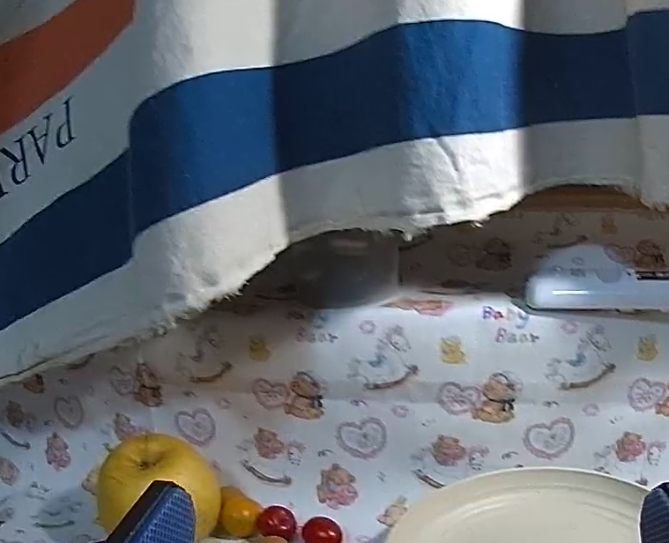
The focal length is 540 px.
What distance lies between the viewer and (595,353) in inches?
12.54

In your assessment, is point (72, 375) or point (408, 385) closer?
point (408, 385)

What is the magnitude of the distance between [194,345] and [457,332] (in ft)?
0.615

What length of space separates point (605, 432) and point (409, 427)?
0.454 feet

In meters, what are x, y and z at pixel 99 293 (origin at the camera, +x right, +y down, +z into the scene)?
(-0.155, 0.011, 0.331)

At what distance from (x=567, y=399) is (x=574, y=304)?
2.65 inches

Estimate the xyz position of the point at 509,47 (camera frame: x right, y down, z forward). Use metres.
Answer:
(0.098, -0.135, 0.289)

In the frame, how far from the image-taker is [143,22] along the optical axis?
0.260 meters

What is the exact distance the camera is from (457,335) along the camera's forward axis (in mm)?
339

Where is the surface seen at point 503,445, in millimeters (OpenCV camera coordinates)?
(115, 120, 347)

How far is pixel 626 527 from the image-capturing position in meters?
0.282

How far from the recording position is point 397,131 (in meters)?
0.276

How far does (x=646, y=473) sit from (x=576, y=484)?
0.188 ft

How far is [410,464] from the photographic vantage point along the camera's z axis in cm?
36.3

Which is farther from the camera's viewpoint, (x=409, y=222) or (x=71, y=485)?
(x=71, y=485)

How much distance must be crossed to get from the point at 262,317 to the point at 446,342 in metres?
0.127

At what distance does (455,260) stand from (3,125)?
0.378 meters

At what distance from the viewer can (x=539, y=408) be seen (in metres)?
0.336

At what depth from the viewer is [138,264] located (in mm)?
278

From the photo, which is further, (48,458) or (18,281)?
(48,458)

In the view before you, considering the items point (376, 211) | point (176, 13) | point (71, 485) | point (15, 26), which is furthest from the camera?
point (71, 485)

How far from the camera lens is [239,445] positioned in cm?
39.2

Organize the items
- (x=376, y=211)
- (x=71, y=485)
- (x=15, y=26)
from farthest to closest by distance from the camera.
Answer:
1. (x=71, y=485)
2. (x=15, y=26)
3. (x=376, y=211)
